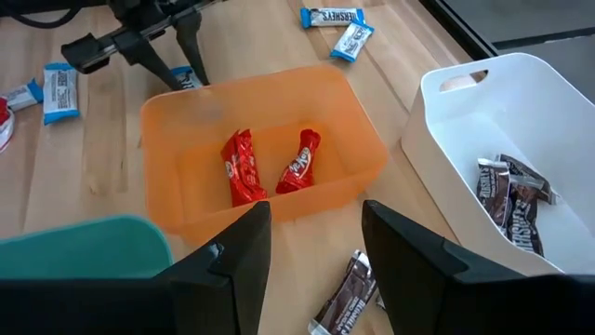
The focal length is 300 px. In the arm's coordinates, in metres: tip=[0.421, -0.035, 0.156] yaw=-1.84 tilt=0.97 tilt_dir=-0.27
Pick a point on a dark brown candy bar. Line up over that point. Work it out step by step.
Dark brown candy bar: at (333, 322)
Spot straight below the gripper: (309, 303)
Gap right in the image ≈ 0.017 m
Gap up in the image ≈ -0.015 m
Image right, in the arm's axes = (cos(yaw), sin(yaw)) = (cos(-1.84), sin(-1.84)) = (-0.266, -0.964)
Image up, in the arm's axes = (-sin(yaw), cos(yaw)) = (0.964, -0.266)
Move = gap right * image right + gap up * image up = 0.017 * (-0.266, -0.964) + (-0.015) * (0.964, -0.266) = (-0.019, -0.012) m
Goal = tip + move = (0.421, -0.035) + (-0.019, -0.012) = (0.402, -0.047) m
Distance to move = sqrt((-0.019)^2 + (-0.012)^2) = 0.022 m
Lined up before the move (within 0.02 m)? 0.022 >= 0.02, so no
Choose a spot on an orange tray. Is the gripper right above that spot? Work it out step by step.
Orange tray: at (282, 102)
Spot straight below the gripper: (309, 303)
Gap right in the image ≈ -0.026 m
Gap up in the image ≈ 0.182 m
Image right, in the arm's axes = (cos(yaw), sin(yaw)) = (cos(-1.84), sin(-1.84)) = (-0.266, -0.964)
Image up, in the arm's axes = (-sin(yaw), cos(yaw)) = (0.964, -0.266)
Move = gap right * image right + gap up * image up = -0.026 * (-0.266, -0.964) + 0.182 * (0.964, -0.266) = (0.182, -0.023) m
Goal = tip + move = (0.421, -0.035) + (0.182, -0.023) = (0.603, -0.058) m
Distance to move = sqrt(0.182^2 + (-0.023)^2) = 0.183 m
Lined up (within 0.02 m)? 0.183 >= 0.02, so no
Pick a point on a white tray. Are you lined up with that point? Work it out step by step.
White tray: at (519, 115)
Spot straight below the gripper: (309, 303)
Gap right in the image ≈ 0.226 m
Gap up in the image ≈ 0.178 m
Image right, in the arm's axes = (cos(yaw), sin(yaw)) = (cos(-1.84), sin(-1.84)) = (-0.266, -0.964)
Image up, in the arm's axes = (-sin(yaw), cos(yaw)) = (0.964, -0.266)
Move = gap right * image right + gap up * image up = 0.226 * (-0.266, -0.964) + 0.178 * (0.964, -0.266) = (0.111, -0.265) m
Goal = tip + move = (0.421, -0.035) + (0.111, -0.265) = (0.532, -0.300) m
Distance to move = sqrt(0.111^2 + (-0.265)^2) = 0.287 m
Lined up (within 0.02 m)? 0.287 >= 0.02, so no
